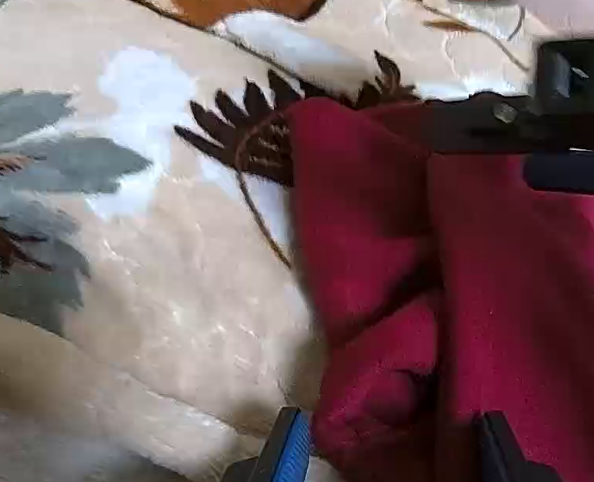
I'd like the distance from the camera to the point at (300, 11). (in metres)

around 0.275m

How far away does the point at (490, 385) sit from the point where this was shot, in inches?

around 4.9in

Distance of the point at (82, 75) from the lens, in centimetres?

around 18.3cm

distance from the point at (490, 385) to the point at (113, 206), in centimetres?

around 12.9cm

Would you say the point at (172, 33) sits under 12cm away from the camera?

no

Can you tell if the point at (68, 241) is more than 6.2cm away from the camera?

yes

